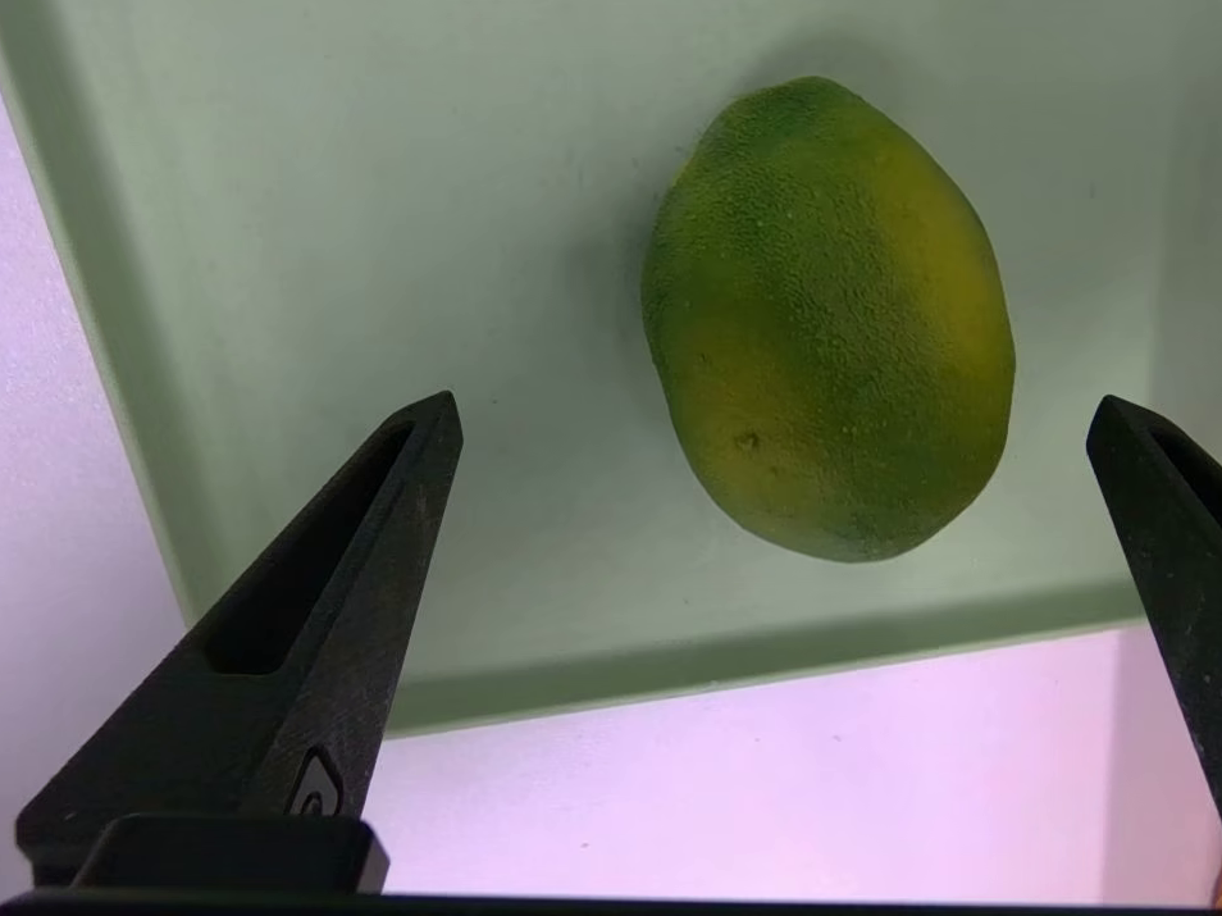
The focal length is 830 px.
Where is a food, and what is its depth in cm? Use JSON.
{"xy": [826, 324], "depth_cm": 12.5}
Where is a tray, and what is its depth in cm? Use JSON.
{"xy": [354, 174], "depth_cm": 16.4}
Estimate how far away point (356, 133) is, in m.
0.162
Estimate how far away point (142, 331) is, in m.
0.168
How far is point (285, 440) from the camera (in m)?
0.181
